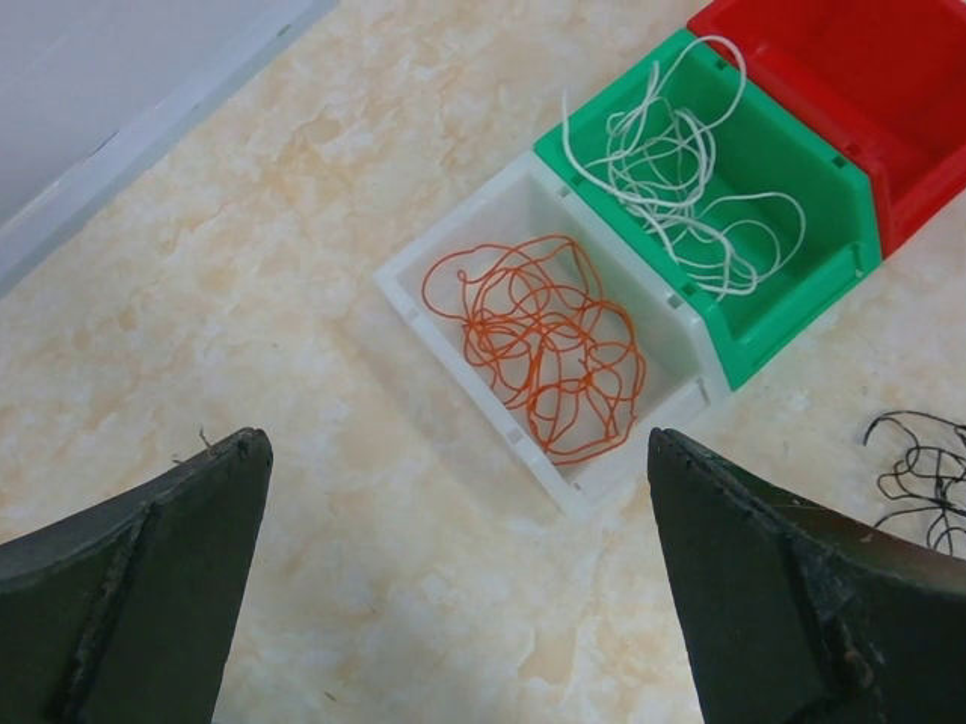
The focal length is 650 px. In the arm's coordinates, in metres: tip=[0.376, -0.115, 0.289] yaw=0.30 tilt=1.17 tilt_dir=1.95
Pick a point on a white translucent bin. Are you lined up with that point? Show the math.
White translucent bin: at (522, 207)
Where the gripper would land if it went straight down: (534, 519)
Offset right in the picture ≈ 0.003 m
Offset up in the picture ≈ 0.183 m
Picture right, in the arm's axes = (cos(yaw), sin(yaw)) = (cos(0.30), sin(0.30)) = (0.955, 0.296)
Picture up, in the arm's axes = (-sin(yaw), cos(yaw)) = (-0.296, 0.955)
Move = offset right × picture right + offset up × picture up = 0.003 × (0.955, 0.296) + 0.183 × (-0.296, 0.955) = (-0.051, 0.176) m
New position = tip + move = (0.376, -0.115) + (-0.051, 0.176) = (0.325, 0.061) m
Distance to move = √((-0.051)² + 0.176²) = 0.183 m
Lined up (within 0.02 m)? 0.183 ≥ 0.02, so no
